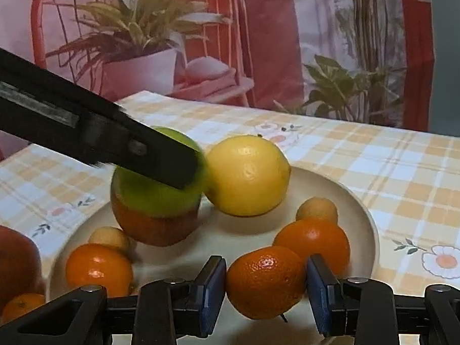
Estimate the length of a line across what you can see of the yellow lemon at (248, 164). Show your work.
Physical size ≈ 5.4 cm
Edge pixels: (247, 216), (249, 135)
Apparent size = √((249 − 247)² + (216 − 135)²) = 81 px
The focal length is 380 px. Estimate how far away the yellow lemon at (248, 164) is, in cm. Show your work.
Depth = focal length × physical size / apparent size = 380 × 5.4 / 81 = 25.3 cm
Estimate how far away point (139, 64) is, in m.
0.659
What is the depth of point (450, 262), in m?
0.207
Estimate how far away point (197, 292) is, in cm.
10.6
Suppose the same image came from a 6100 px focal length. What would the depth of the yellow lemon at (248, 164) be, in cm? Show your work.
Depth = focal length × physical size / apparent size = 6100 × 5.4 / 81 = 406.7 cm
